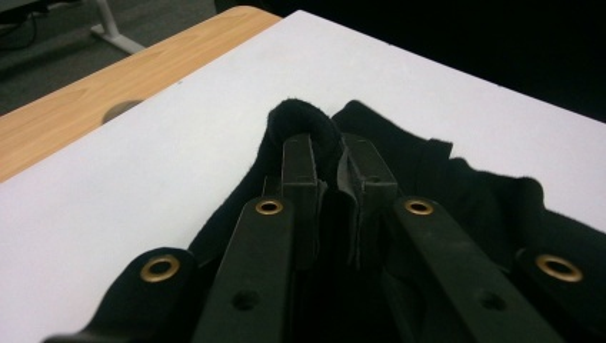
The range from the camera to pixel column 22, row 26 is 1512 mm.
Pixel column 329, row 55 appears at a camera distance of 338 mm.
The estimated depth of pixel column 332, row 179 from the camera is 100 mm.
How much farther pixel column 348, row 86 is than pixel column 197, row 140 from the camera: 59 mm.
Pixel column 400, row 206 appears at a camera distance of 77 mm.
Straight-line distance, pixel column 22, row 26 to pixel column 329, row 55: 1921 mm.
